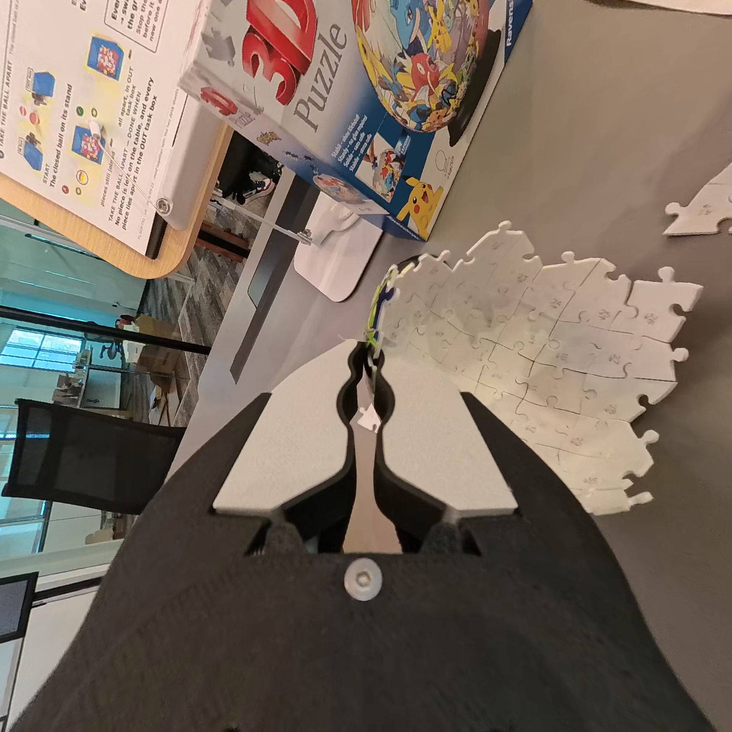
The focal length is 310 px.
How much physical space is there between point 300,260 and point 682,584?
450 millimetres

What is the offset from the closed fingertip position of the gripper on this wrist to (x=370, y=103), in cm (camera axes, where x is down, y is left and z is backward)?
(-15.9, -0.3, -5.5)

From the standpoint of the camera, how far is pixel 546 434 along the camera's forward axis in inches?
6.57

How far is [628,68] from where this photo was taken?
183 mm

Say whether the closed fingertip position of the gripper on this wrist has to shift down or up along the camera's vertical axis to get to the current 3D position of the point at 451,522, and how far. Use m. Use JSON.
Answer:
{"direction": "down", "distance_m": 0.042}

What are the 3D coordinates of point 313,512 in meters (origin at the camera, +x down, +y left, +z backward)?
(0.032, 0.012, -0.068)

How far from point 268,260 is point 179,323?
4.111 metres

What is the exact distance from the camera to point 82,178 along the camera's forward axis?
10.37 inches

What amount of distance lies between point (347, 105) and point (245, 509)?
0.229 m

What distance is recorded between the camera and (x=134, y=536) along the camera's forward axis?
0.058 metres

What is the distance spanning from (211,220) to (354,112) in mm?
4011

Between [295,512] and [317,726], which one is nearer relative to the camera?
[317,726]

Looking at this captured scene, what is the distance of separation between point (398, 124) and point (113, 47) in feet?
0.742

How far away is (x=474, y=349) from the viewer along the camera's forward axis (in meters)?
0.196

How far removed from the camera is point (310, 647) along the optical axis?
0.138ft

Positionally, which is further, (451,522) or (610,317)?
(610,317)

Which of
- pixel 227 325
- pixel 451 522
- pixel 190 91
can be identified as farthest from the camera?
pixel 227 325

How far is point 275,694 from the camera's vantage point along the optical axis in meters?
0.038

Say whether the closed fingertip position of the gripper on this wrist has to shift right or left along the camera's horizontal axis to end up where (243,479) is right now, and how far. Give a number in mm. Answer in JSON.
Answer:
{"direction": "left", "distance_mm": 28}

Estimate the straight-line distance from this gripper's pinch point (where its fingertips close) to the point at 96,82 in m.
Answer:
0.316

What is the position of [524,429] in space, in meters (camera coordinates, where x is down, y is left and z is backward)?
(0.036, -0.090, -0.175)

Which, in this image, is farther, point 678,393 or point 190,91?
point 190,91

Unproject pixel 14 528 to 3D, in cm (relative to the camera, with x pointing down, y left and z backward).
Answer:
(198.5, 430.3, -375.8)

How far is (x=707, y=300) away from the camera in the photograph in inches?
5.63

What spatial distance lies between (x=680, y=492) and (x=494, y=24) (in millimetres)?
323

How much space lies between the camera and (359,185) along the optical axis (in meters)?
0.215

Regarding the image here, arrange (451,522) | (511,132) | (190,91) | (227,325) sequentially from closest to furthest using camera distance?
(451,522) < (190,91) < (511,132) < (227,325)
